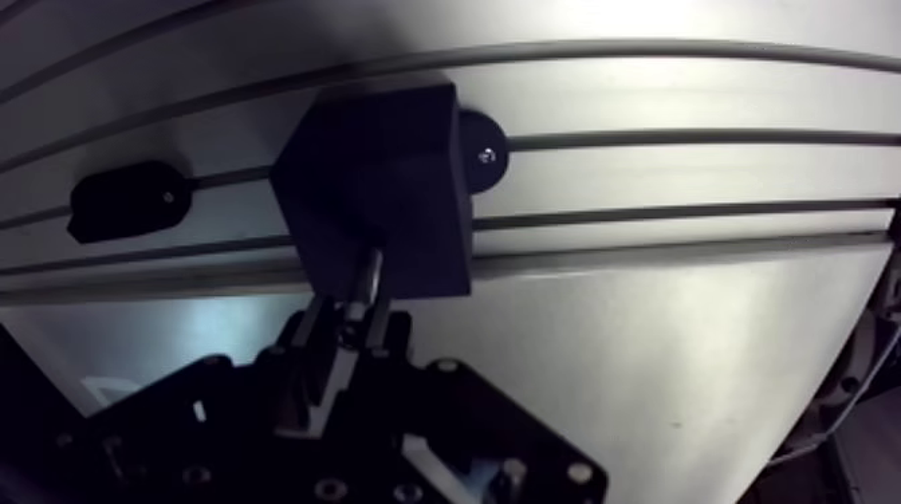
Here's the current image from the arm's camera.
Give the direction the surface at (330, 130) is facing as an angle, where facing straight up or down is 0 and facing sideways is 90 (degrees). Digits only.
82

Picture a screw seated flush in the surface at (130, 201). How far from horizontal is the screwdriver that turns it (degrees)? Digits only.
68

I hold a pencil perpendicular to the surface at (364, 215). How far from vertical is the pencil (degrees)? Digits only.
4

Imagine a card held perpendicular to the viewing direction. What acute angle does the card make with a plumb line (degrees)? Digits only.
53

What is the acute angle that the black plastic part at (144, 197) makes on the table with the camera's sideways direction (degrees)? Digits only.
6

